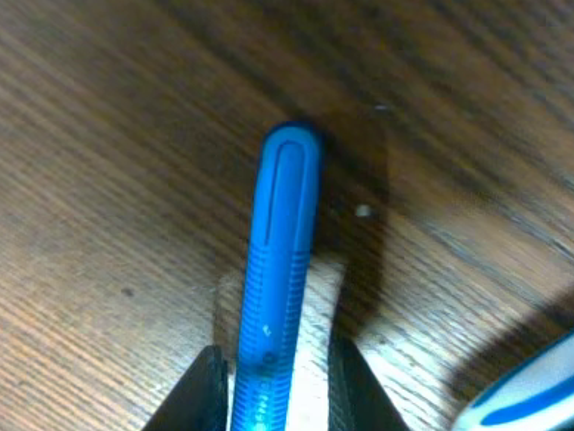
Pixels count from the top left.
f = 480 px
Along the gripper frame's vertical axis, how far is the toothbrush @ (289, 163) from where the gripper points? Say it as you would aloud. four centimetres up
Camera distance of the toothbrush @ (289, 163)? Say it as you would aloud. eight centimetres
